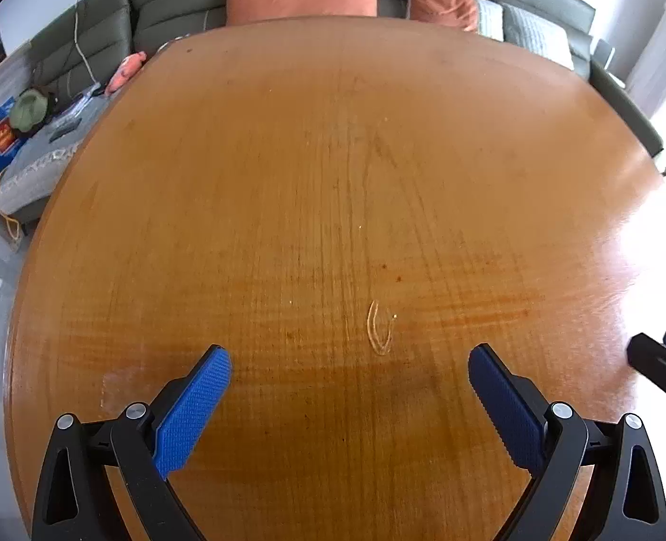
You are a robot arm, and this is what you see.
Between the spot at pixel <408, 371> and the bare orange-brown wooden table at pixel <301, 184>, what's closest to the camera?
The spot at pixel <408, 371>
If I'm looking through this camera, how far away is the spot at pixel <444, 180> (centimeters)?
Approximately 16 cm
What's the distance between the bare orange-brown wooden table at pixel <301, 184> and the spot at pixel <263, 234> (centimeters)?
Approximately 4 cm
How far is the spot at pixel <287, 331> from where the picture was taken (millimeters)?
Approximately 121 mm
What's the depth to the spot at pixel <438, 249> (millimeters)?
Approximately 140 mm
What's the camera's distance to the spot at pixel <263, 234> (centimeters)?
Approximately 14 cm
